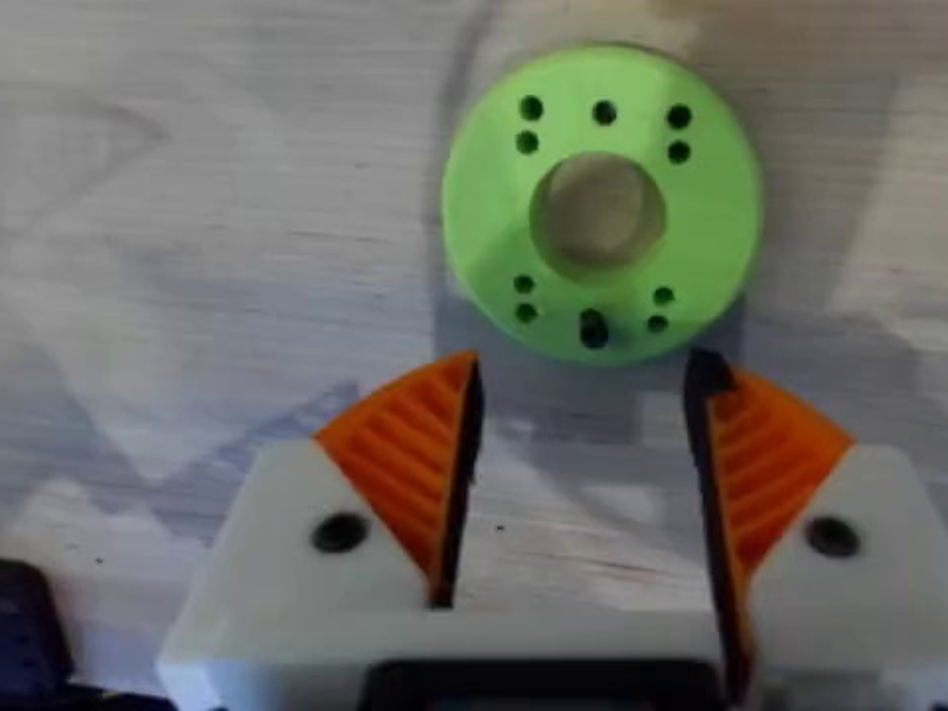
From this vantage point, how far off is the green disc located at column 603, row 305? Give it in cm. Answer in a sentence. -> The picture puts the green disc located at column 603, row 305 at a depth of 20.6 centimetres.
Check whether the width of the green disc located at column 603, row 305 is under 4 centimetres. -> no
